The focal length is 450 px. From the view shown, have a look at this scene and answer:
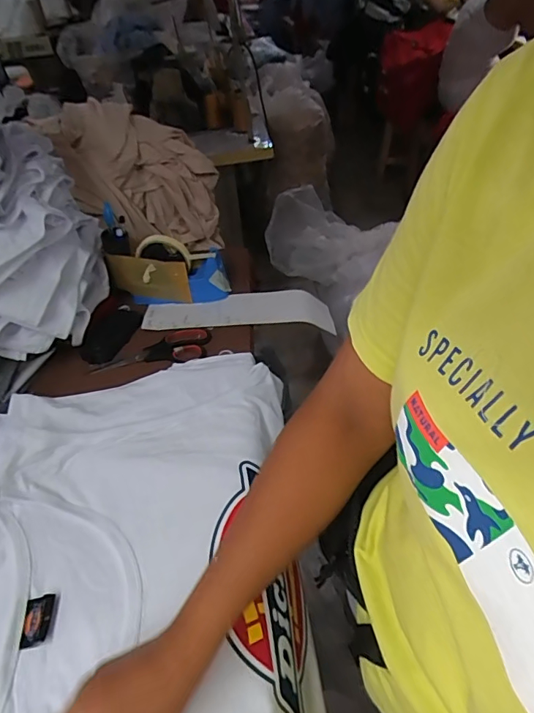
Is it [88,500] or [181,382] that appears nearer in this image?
[88,500]

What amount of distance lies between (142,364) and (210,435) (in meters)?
0.183

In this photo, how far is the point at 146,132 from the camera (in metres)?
0.872

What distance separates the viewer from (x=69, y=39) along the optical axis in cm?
165.3

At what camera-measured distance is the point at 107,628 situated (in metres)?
0.419

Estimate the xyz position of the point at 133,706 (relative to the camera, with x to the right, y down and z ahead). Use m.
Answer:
(-0.091, 0.238, 0.308)

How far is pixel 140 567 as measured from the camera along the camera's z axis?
0.451 meters

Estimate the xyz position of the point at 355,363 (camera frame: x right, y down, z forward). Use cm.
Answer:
(6.7, 0.5, 34.6)

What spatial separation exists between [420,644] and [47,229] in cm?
59.0

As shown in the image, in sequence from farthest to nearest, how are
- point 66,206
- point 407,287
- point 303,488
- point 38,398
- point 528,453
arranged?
1. point 66,206
2. point 38,398
3. point 303,488
4. point 407,287
5. point 528,453

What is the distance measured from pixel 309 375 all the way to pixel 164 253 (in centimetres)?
111.2

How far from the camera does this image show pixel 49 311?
1.950 ft

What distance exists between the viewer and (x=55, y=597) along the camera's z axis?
1.412 ft

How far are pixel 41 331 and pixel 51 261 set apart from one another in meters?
0.094

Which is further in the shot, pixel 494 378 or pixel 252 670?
pixel 252 670

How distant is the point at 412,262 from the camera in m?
0.260

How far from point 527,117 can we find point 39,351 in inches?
23.91

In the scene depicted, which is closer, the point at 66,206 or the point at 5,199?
the point at 5,199

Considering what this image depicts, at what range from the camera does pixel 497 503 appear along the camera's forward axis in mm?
201

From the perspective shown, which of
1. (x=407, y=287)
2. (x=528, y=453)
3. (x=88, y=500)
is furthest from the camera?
(x=88, y=500)

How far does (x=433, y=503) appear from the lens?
0.751ft

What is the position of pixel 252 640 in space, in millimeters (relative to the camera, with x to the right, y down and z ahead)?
(-13, 249, 398)

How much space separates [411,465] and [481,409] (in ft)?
0.183
